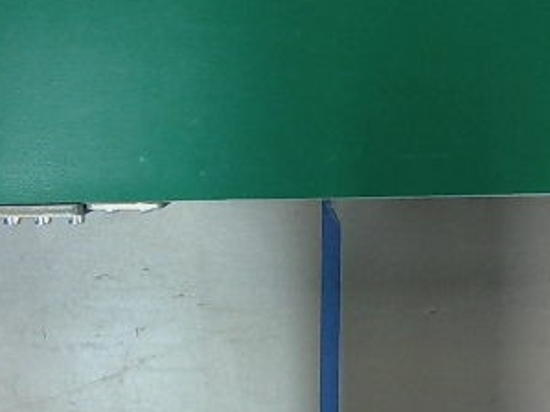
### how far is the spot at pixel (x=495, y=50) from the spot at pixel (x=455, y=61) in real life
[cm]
1.8cm

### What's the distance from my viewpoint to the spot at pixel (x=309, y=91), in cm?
36.4cm

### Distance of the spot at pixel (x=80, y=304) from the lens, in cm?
44.7cm

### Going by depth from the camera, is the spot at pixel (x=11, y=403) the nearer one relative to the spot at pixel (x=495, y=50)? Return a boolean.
false

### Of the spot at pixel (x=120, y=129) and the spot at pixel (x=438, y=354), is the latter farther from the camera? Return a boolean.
true

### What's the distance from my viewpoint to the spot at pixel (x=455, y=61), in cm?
36.1cm

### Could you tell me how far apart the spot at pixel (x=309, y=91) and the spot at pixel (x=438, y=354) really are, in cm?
16.5cm

